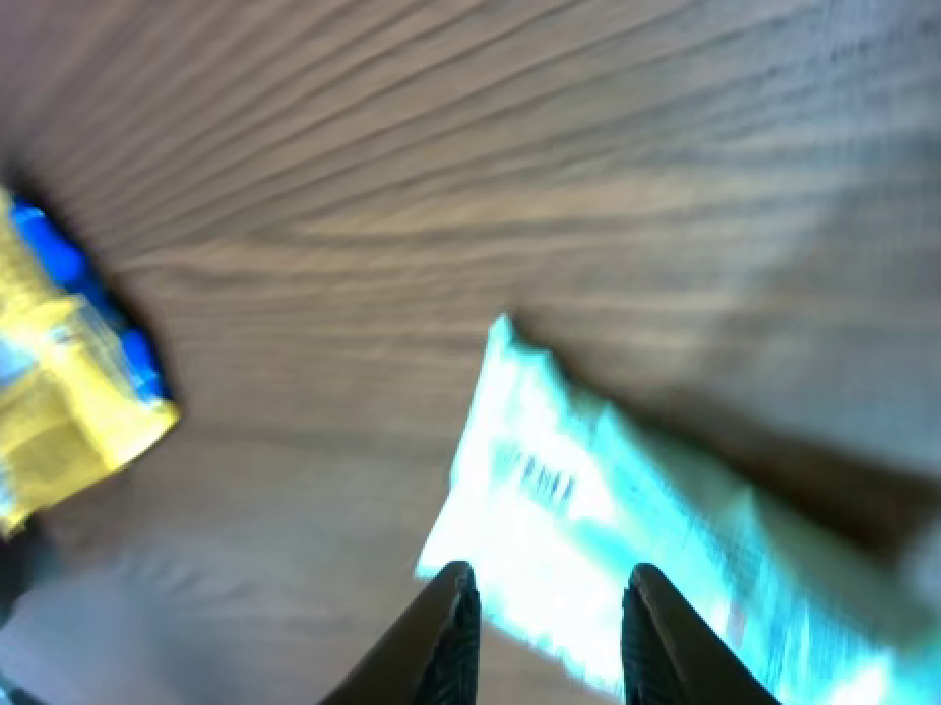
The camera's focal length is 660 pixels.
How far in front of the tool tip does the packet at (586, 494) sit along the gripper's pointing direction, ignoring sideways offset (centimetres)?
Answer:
about 5.9 centimetres
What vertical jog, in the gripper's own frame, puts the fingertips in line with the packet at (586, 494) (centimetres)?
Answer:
2.5 centimetres down
